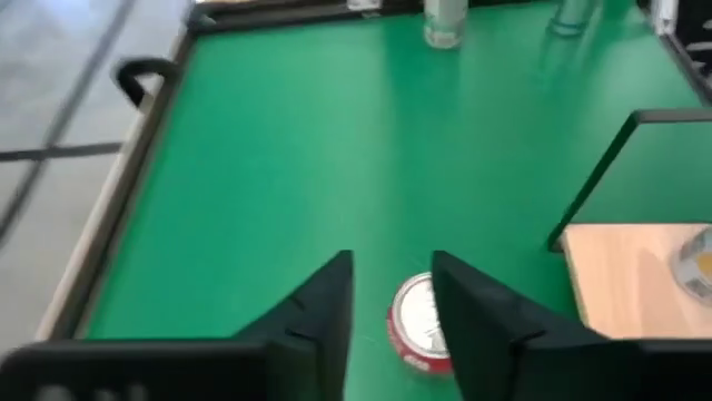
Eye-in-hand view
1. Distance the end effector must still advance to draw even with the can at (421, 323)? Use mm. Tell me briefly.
95 millimetres or so.
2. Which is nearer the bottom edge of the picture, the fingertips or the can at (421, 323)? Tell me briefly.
The can at (421, 323) is closer to the bottom edge than the fingertips.
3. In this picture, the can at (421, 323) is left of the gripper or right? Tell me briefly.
Right!
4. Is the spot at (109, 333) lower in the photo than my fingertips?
Yes.
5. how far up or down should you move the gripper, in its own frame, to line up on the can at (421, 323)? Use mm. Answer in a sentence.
Shift 96 millimetres down to line up.
